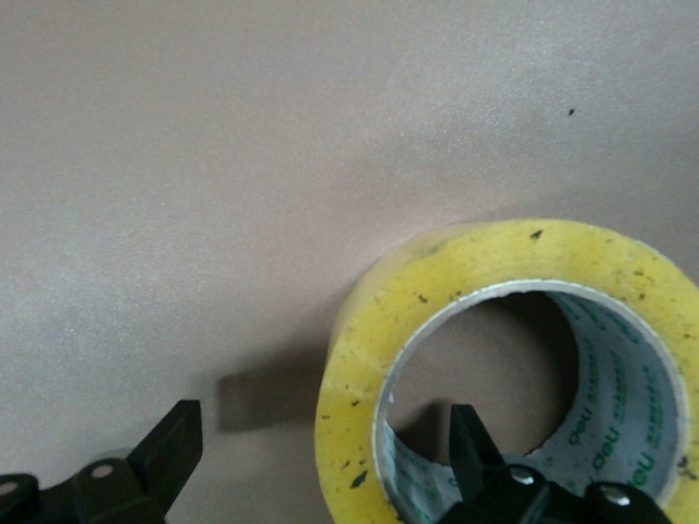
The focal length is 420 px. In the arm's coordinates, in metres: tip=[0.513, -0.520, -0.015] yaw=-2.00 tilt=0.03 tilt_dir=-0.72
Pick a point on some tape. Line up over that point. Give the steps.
Tape: pixel (629, 430)
Going straight down, the gripper lands at: (326, 426)
Gap right in the image ≈ 0.094 m
Gap up in the image ≈ 0.014 m
Image right, in the arm's axes = (cos(yaw), sin(yaw)) = (cos(-2.00), sin(-2.00)) = (-0.416, -0.909)
Image up, in the arm's axes = (-sin(yaw), cos(yaw)) = (0.909, -0.416)
Move = gap right × image right + gap up × image up = 0.094 × (-0.416, -0.909) + 0.014 × (0.909, -0.416) = (-0.026, -0.091) m
New position = tip + move = (0.513, -0.520) + (-0.026, -0.091) = (0.487, -0.611) m
Length of the move = √((-0.026)² + (-0.091)²) = 0.095 m
Lined up to begin with (within 0.02 m)? 0.095 ≥ 0.02, so no
